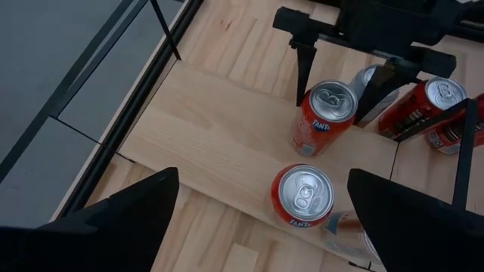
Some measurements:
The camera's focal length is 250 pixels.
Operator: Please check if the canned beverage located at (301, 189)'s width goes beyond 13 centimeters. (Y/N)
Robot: N
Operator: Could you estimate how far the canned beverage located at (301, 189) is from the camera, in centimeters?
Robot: Estimated at 24.3 centimeters.
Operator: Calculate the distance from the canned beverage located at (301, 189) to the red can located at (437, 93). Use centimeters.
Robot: It's about 25.0 centimeters.
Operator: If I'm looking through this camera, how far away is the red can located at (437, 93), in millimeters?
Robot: About 329 millimeters.
